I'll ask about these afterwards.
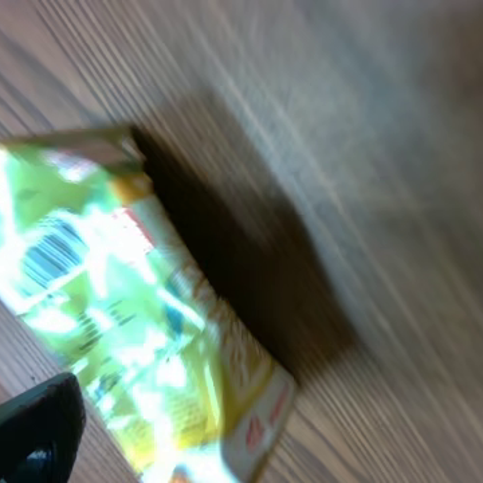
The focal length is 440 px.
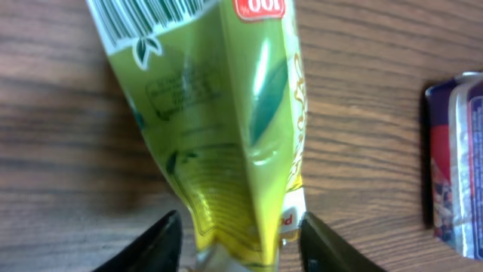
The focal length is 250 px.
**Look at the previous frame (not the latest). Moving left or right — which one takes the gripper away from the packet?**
right

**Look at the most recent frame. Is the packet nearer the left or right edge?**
right

